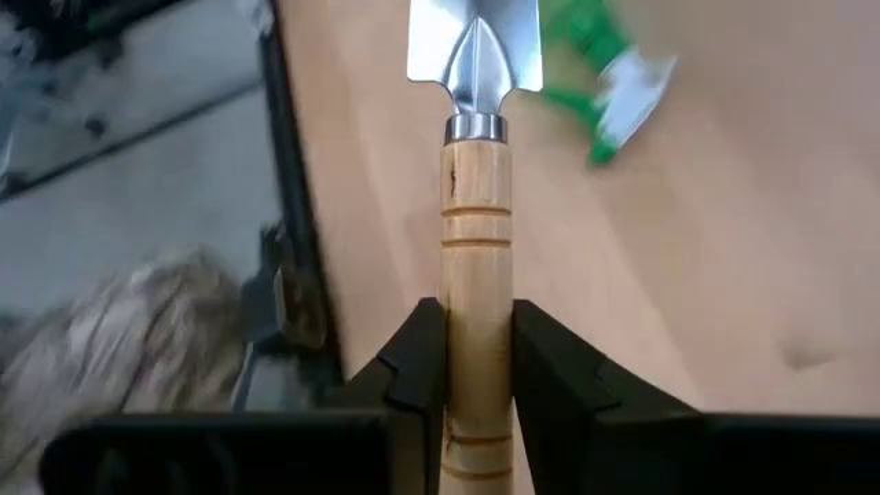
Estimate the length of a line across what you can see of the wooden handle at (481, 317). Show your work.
Actual size ~ 1.4 cm
Edges: (446, 317), (510, 317)
Apparent size = 510 - 446 = 64 px
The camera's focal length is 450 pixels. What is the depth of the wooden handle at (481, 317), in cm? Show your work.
Depth = focal length * actual size / apparent size = 450 * 1.4 / 64 = 9.8 cm
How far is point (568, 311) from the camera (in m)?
0.268
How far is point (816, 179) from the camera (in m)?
0.259
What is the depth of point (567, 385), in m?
0.067
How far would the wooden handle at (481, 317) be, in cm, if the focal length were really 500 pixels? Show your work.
Depth = focal length * actual size / apparent size = 500 * 1.4 / 64 = 10.9 cm
